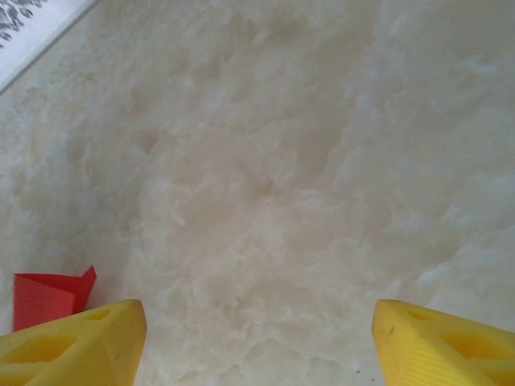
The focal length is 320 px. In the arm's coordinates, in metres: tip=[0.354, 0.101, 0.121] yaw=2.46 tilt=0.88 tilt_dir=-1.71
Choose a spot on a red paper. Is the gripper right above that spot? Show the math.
Red paper: at (45, 297)
Where the gripper would land: (358, 299)
Offset right in the picture ≈ -0.265 m
Offset up in the picture ≈ -0.003 m
Picture right, in the arm's axes = (cos(yaw), sin(yaw)) = (cos(2.46), sin(2.46)) = (-0.777, 0.630)
Picture up, in the arm's axes = (-sin(yaw), cos(yaw)) = (-0.630, -0.777)
Move = offset right · picture right + offset up · picture up = -0.265 · (-0.777, 0.630) + (-0.003) · (-0.630, -0.777) = (0.208, -0.165) m
Goal = tip + move = (0.354, 0.101) + (0.208, -0.165) = (0.562, -0.064) m
Length of the move = √(0.208² + (-0.165)²) = 0.265 m
Lined up (within 0.02 m)? 0.265 ≥ 0.02, so no
